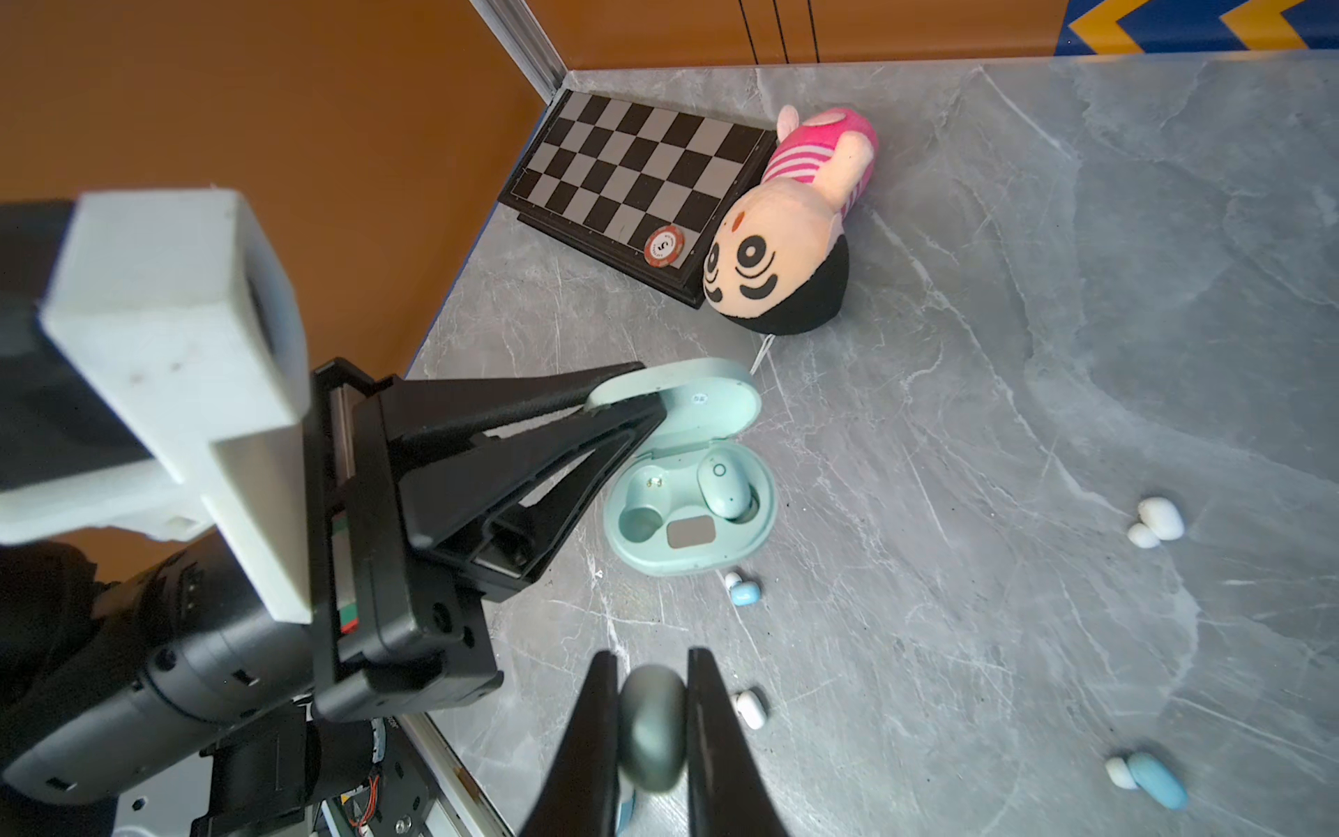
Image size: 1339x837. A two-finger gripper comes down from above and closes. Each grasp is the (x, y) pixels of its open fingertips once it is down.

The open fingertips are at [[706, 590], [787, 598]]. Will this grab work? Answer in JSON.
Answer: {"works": true}

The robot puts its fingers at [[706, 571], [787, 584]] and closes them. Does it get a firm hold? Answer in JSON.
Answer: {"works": false, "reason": "slips"}

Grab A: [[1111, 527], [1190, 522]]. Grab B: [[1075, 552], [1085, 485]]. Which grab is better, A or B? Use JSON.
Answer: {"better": "A", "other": "misses"}

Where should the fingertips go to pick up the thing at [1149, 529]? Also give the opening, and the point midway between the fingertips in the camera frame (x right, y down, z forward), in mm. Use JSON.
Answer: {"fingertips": [[1123, 485], [1177, 566]], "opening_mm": 43, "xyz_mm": [276, 63, 261]}

